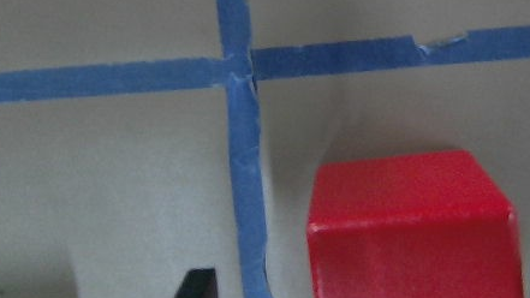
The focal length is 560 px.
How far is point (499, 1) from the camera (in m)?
0.168
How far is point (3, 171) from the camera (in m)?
0.182
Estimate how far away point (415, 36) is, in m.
0.171
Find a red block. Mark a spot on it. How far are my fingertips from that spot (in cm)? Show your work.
Where the fingertips would meet: at (371, 281), depth ≈ 16.0 cm
Red block: at (412, 249), depth ≈ 13.0 cm
Forward = object depth - fingertip depth = 13.0 - 16.0 = -3.0 cm
Right of the fingertips ≈ 0.7 cm
Down from the fingertips ≈ -1.8 cm
Straight-line distance = √(forward² + right² + down²) = √((-3.0)² + 0.7² + (-1.8)²) = 3.6 cm
